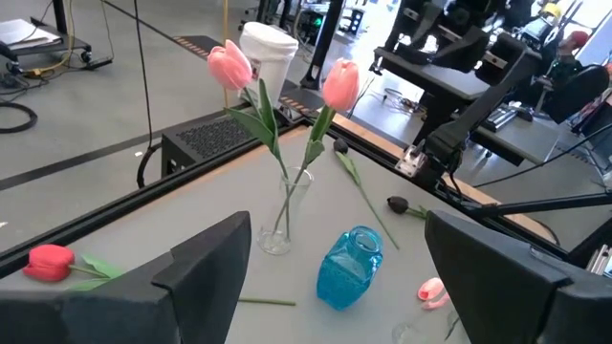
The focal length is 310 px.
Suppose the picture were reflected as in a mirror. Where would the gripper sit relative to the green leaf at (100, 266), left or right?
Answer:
Left
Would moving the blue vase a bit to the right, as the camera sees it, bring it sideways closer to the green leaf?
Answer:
No
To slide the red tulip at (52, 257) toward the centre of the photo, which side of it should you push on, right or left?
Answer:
Left
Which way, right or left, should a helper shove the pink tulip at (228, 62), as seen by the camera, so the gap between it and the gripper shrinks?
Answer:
Right
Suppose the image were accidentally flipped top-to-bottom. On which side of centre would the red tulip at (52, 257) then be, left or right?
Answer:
Left
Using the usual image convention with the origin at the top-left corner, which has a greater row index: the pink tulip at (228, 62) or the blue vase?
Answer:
The blue vase
